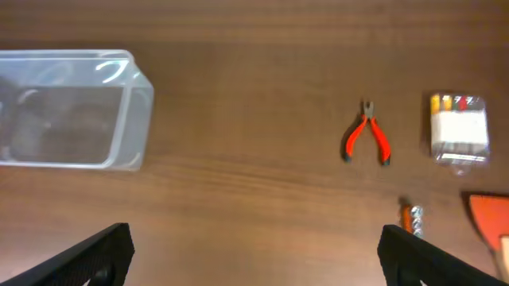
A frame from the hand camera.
**Question:** Is the tool tip left of the orange scraper? Return a boolean.
**Answer:** true

**Question:** Is the tool tip left of the orange-and-black pliers? Return a boolean.
**Answer:** true

**Question:** From the fingertips, how far forward (along the gripper axis) is the orange scraper? Roughly is fine.
**Answer:** 23 centimetres

**Question:** Would a 20 centimetres advance of the TCP along its approach vector fall short of the orange-and-black pliers? Return a boolean.
**Answer:** true

